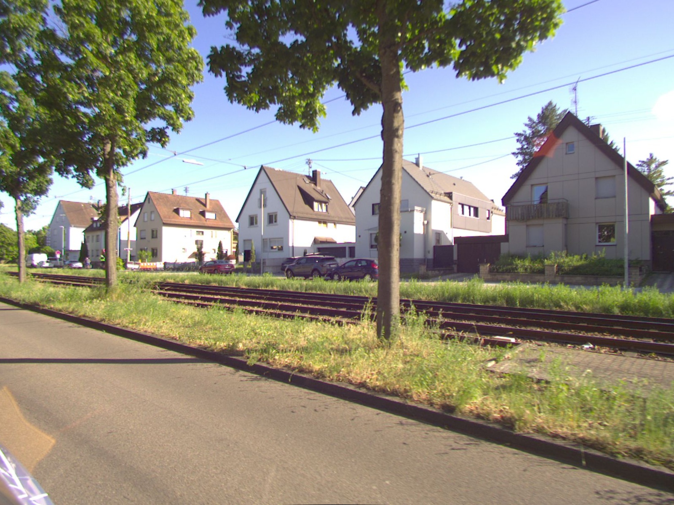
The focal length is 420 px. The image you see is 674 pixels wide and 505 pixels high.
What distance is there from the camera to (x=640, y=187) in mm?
24378

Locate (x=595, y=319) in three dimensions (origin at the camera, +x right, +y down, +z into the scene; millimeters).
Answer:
(6540, 1643, 10638)

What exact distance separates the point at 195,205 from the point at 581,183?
196 feet

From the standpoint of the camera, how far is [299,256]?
45.5m

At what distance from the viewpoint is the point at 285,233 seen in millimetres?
44905

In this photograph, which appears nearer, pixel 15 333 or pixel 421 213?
pixel 15 333

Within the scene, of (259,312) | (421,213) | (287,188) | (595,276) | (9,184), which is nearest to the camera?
(259,312)

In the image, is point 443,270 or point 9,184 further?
point 443,270

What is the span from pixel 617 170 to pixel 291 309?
2248cm

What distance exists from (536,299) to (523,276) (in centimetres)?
1185

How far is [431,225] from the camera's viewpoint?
33.4 meters

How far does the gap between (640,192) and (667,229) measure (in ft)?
8.87

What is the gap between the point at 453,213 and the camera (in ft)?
118

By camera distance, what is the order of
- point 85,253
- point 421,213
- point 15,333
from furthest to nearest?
point 85,253, point 421,213, point 15,333

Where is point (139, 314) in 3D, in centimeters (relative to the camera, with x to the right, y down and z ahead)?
(-444, 135, 947)

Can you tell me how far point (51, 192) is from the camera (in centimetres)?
1981

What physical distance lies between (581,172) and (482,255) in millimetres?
7906

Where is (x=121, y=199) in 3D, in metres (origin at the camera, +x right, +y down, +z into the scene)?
(-6.53, -1.57, 12.73)

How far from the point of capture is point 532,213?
27232 mm

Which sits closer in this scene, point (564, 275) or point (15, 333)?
point (15, 333)

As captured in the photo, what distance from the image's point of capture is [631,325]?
398 inches

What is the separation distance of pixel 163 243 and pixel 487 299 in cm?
5875

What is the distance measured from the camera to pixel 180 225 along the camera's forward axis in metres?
65.0
